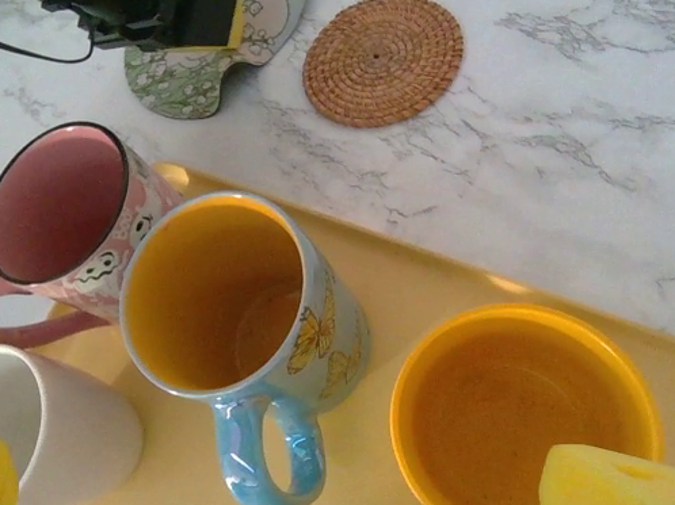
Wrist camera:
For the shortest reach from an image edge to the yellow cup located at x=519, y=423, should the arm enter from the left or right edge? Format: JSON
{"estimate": "right"}

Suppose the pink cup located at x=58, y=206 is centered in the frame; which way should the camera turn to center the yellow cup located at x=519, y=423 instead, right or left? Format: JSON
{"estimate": "right"}

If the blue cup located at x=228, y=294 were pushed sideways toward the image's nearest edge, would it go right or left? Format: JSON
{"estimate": "left"}

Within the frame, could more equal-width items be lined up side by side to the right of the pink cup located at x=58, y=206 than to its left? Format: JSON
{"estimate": "yes"}

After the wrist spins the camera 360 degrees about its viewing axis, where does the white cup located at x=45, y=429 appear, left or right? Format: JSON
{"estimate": "left"}

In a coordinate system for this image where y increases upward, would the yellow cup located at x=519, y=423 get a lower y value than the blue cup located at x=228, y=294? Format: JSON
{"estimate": "yes"}

